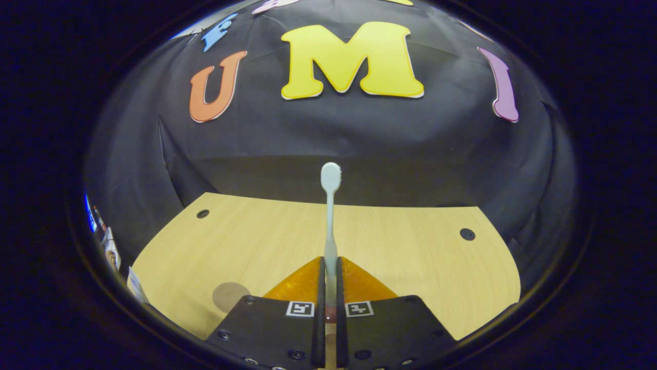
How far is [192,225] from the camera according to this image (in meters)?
0.395

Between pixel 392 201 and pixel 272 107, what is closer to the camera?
pixel 272 107

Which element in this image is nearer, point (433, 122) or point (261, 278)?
point (261, 278)

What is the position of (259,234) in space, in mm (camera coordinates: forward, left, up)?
(396, 183, -133)

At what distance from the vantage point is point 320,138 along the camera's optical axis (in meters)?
0.400

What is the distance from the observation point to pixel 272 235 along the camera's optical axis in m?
0.395

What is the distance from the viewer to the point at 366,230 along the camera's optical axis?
0.407 m

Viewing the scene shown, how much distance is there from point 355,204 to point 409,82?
16.60 inches

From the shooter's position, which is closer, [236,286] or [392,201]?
[236,286]

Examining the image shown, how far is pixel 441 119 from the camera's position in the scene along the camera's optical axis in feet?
0.962

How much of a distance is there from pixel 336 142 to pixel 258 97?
0.886 feet

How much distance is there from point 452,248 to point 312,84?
1.907 feet

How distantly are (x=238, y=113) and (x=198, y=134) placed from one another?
23.2 cm

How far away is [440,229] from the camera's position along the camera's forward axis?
14.64 inches

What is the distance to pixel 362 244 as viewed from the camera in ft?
1.190

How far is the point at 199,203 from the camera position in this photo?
0.524 metres

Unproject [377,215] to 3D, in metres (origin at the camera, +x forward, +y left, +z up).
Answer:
(0.460, -0.138, -0.086)
